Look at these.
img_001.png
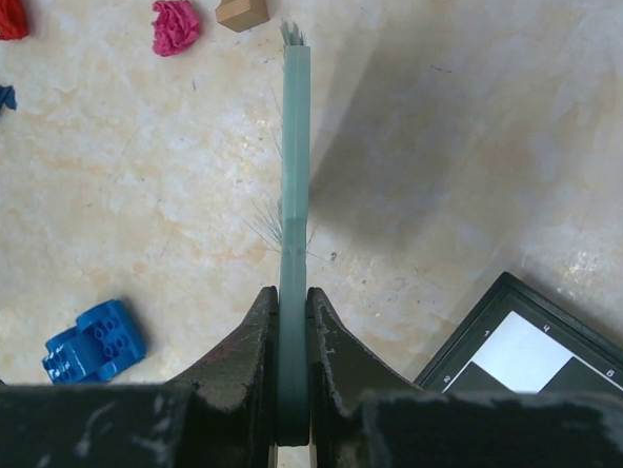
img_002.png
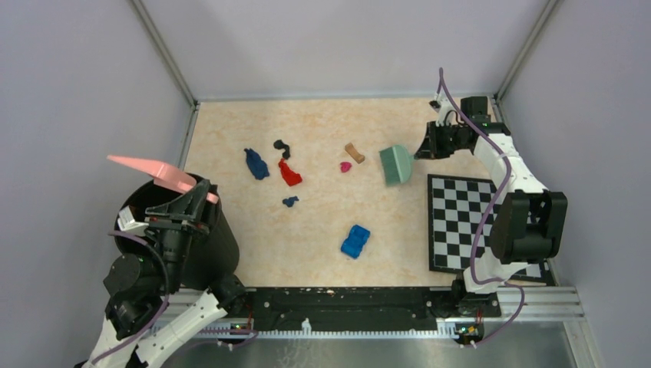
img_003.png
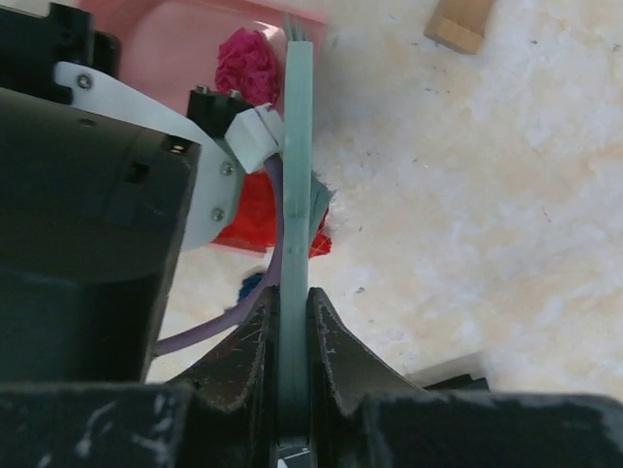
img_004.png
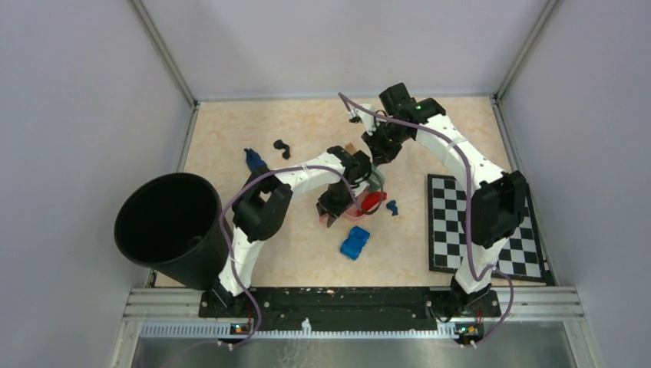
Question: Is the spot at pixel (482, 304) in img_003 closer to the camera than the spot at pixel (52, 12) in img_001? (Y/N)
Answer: Y.

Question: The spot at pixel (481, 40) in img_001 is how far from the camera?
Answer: 24.7 cm.

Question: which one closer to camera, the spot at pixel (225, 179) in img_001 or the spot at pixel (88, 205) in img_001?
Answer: The spot at pixel (225, 179) in img_001.

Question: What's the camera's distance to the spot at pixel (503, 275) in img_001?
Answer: 23.9 cm.

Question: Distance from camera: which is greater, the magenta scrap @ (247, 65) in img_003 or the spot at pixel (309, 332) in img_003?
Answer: The magenta scrap @ (247, 65) in img_003.

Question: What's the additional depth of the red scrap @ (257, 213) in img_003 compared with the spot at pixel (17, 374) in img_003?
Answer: 19.9 cm.

